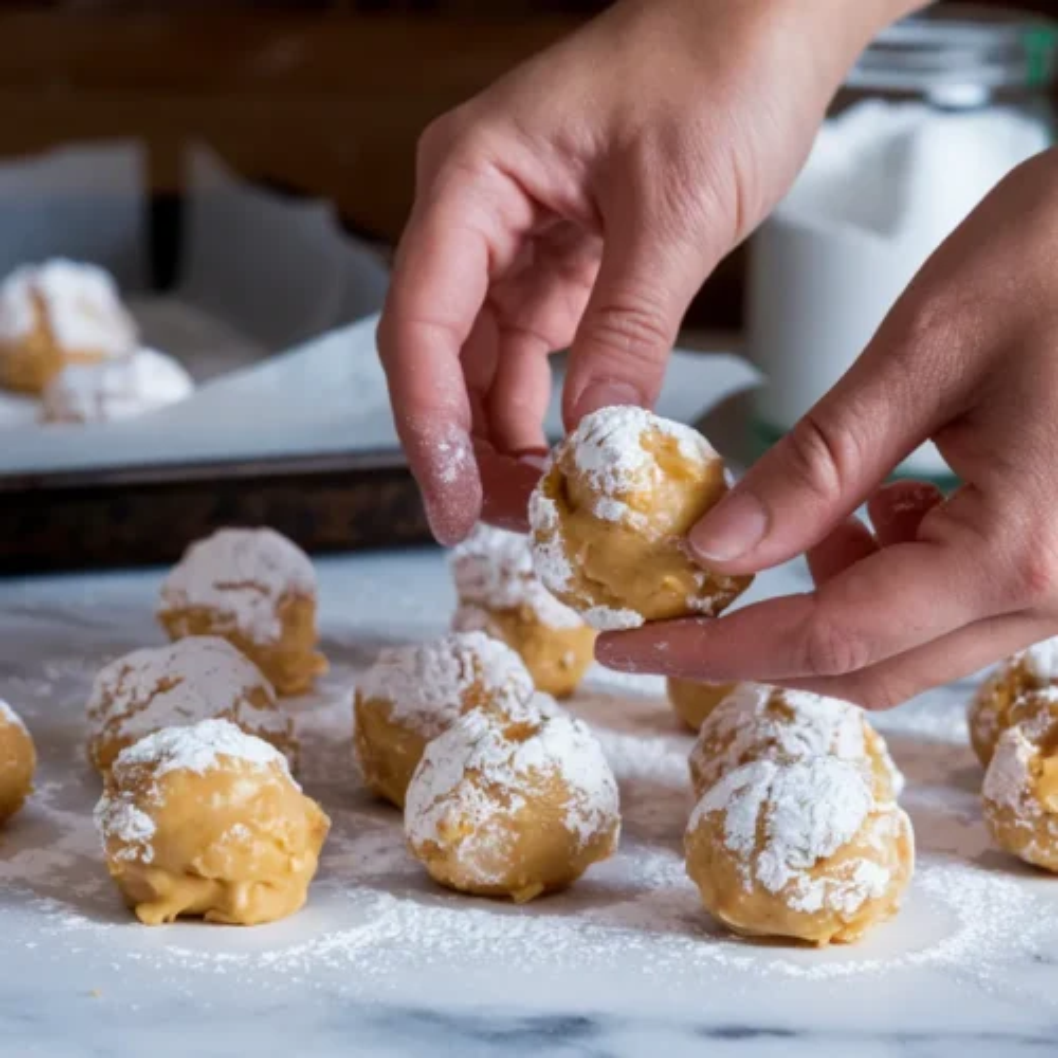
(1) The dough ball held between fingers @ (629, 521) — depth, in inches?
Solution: It's about 20.1 in away.
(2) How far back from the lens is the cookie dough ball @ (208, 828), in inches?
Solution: Depth: 20.6 in.
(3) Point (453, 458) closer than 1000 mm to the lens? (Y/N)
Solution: Y
